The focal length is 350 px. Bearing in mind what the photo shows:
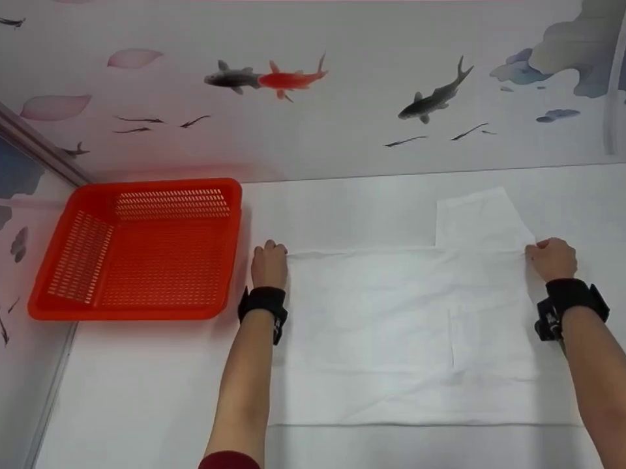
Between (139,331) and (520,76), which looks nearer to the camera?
(520,76)

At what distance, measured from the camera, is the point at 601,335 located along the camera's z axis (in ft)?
1.248

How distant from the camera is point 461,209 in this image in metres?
0.674

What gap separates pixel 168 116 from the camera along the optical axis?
63.0cm

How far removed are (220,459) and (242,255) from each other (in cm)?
41.9

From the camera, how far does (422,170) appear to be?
2.211ft

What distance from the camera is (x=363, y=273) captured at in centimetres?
65.0

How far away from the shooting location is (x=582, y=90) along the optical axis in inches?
20.76

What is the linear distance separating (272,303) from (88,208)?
0.453 meters

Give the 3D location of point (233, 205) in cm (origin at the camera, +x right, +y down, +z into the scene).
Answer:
(-14.6, -5.4, 64.7)

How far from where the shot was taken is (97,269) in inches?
28.71

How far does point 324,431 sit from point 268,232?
37.6cm

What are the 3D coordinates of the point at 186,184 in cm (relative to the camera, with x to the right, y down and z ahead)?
(-24.4, -9.6, 68.1)

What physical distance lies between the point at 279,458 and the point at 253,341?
0.249 m

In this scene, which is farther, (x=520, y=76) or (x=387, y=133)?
(x=387, y=133)

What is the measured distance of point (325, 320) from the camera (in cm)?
62.5

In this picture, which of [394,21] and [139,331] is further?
[139,331]

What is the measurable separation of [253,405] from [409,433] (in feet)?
0.969

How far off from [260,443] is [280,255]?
0.304m

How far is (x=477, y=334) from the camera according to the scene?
0.568m

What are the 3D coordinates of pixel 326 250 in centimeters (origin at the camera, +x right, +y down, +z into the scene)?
(2.6, 3.1, 68.0)
